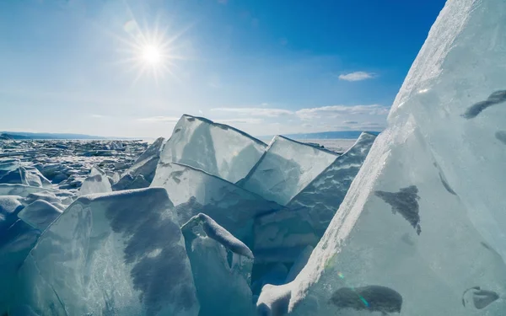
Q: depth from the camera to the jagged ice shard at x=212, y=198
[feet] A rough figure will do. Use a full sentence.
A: From where the picture was taken, the jagged ice shard at x=212, y=198 is about 8 feet away.
